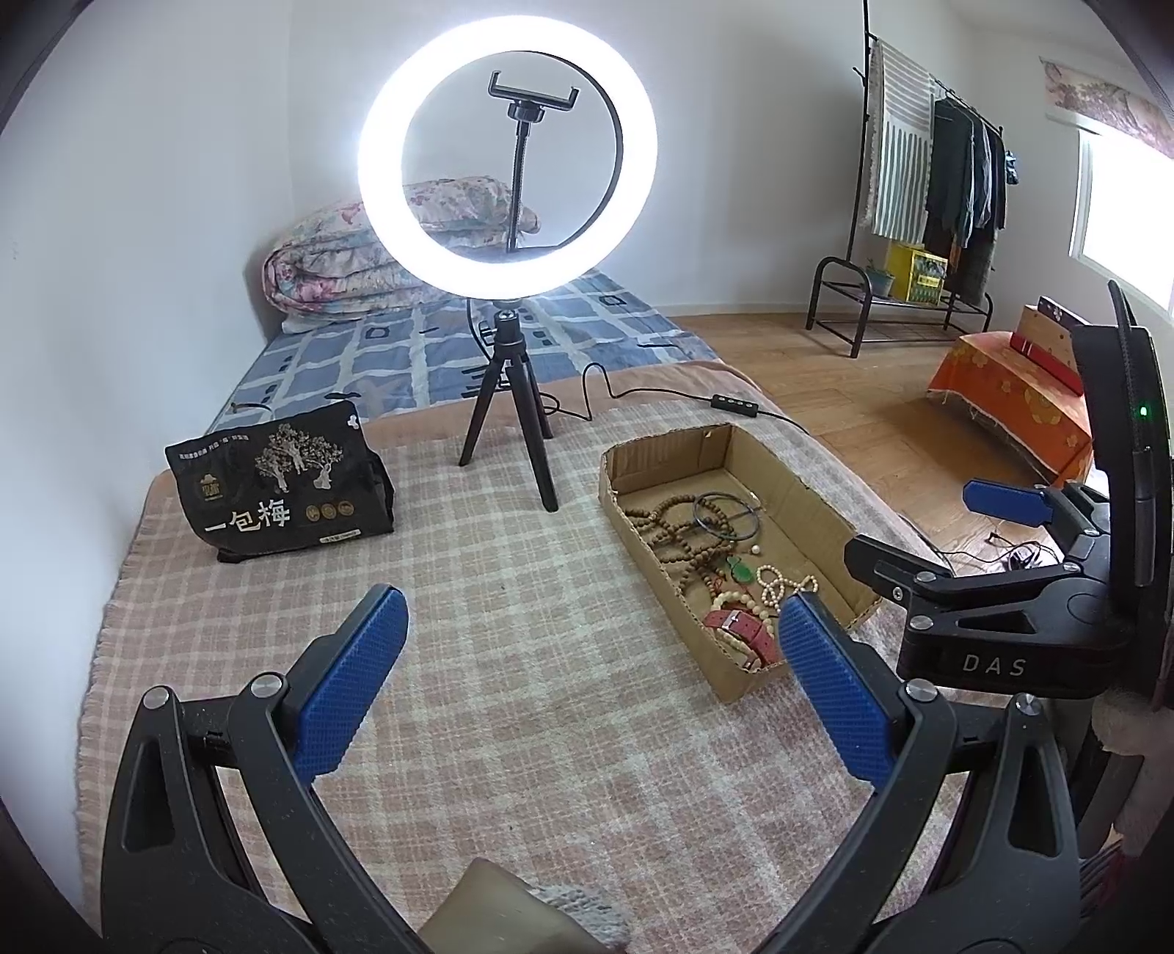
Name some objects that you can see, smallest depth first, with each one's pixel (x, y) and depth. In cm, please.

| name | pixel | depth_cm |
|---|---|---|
| red strap watch | [746, 627] | 28.2 |
| ring light | [392, 221] | 28.5 |
| black snack bag | [312, 478] | 38.1 |
| brown bead necklace | [701, 563] | 39.4 |
| cardboard box | [800, 534] | 41.0 |
| yellow box | [919, 274] | 161.2 |

